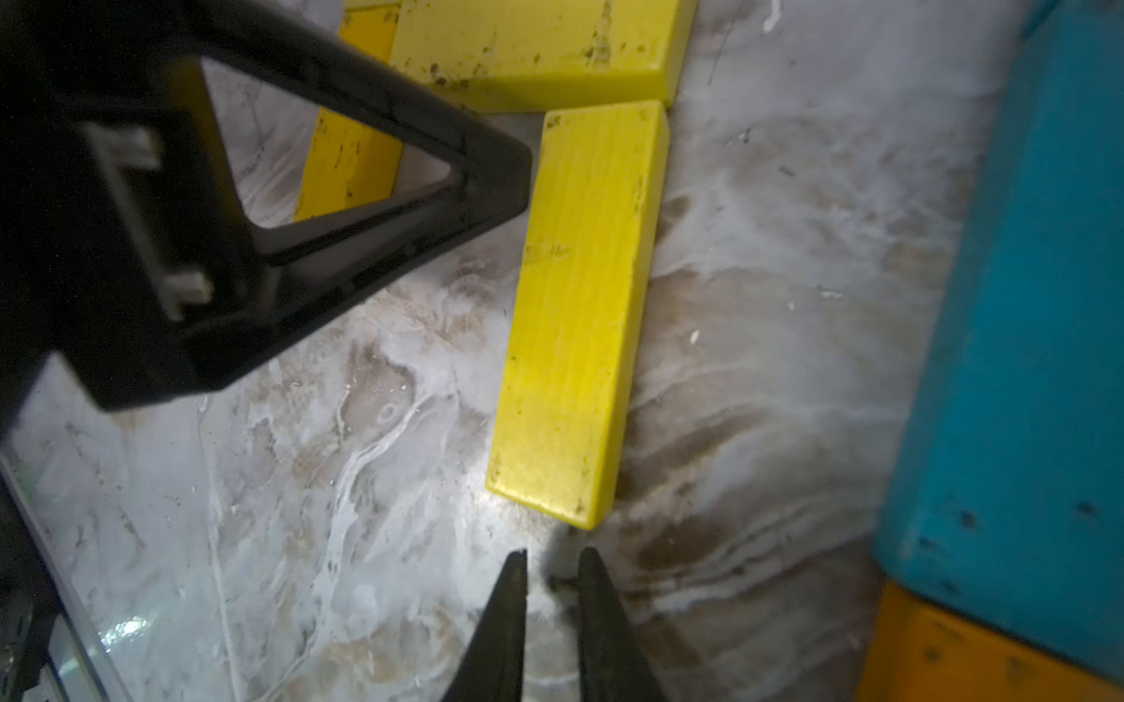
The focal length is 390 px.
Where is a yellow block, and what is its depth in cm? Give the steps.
Position in the image: (603, 157)
Edge pixels: (546, 512), (610, 105)
Size in pixels = √((610 − 546)² + (512 − 105)²) = 412 px
Real size ≈ 8.9 cm
Depth = focal length × real size ÷ size in pixels = 390 × 8.9 ÷ 412 = 8.4 cm
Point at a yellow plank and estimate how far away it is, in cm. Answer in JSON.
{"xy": [353, 154], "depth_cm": 12.7}
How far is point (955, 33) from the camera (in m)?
0.076
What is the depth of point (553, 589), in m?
0.101
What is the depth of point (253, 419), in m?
0.162
